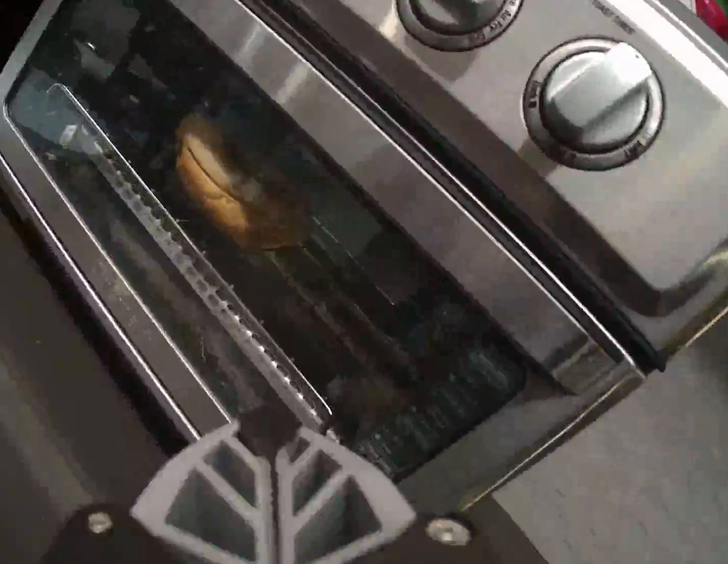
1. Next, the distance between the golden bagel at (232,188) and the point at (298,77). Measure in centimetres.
9.4 cm
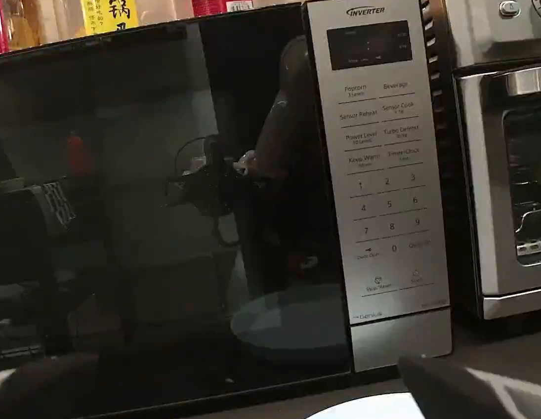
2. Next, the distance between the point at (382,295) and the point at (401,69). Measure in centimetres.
17.2 cm
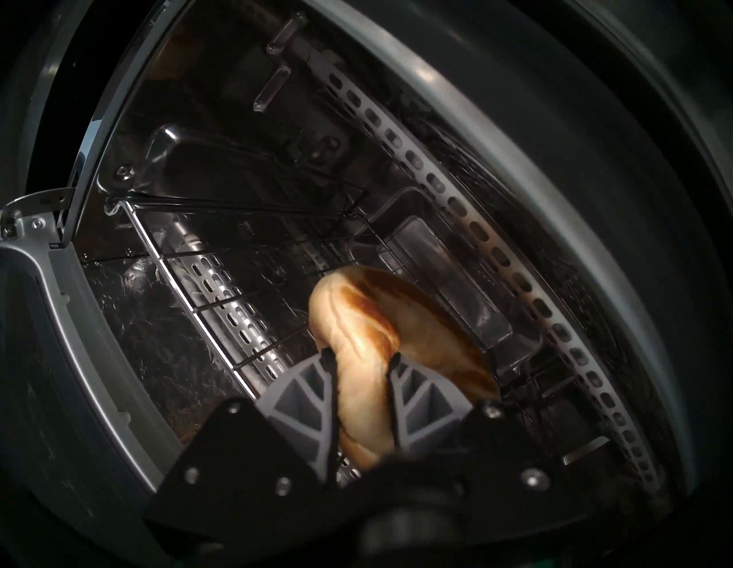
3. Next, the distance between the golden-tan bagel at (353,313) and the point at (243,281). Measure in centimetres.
12.5 cm
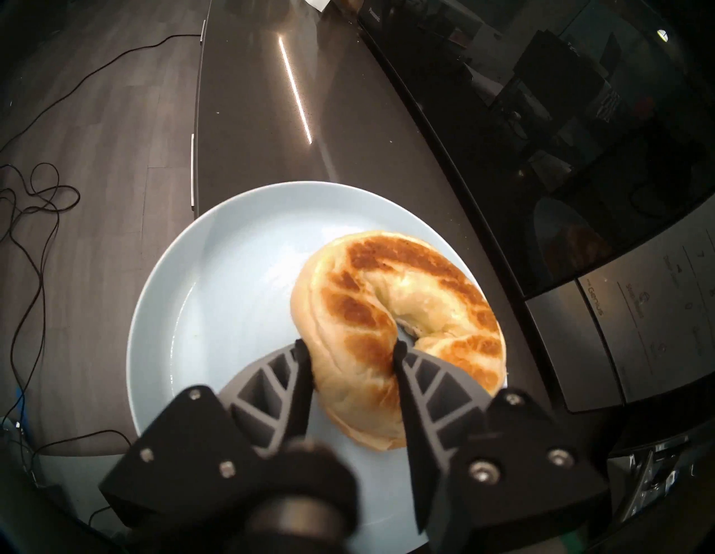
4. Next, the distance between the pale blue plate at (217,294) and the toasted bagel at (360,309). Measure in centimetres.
7.1 cm
